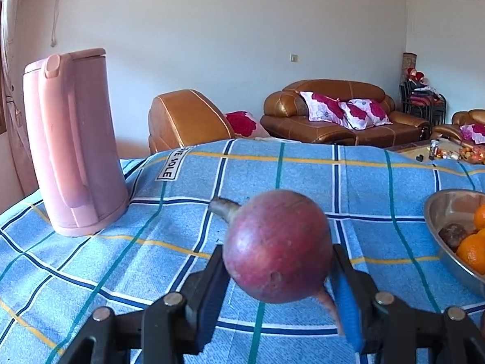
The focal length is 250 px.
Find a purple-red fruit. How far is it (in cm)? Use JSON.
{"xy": [278, 245], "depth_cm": 8.5}
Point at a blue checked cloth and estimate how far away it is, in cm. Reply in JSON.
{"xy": [82, 276], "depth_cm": 18.7}
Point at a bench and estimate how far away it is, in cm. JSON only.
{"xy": [82, 296], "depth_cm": 16.3}
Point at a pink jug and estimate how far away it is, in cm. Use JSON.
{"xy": [71, 141], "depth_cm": 17.6}
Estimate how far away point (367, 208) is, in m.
0.315
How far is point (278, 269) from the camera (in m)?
0.084
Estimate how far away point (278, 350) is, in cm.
15.2
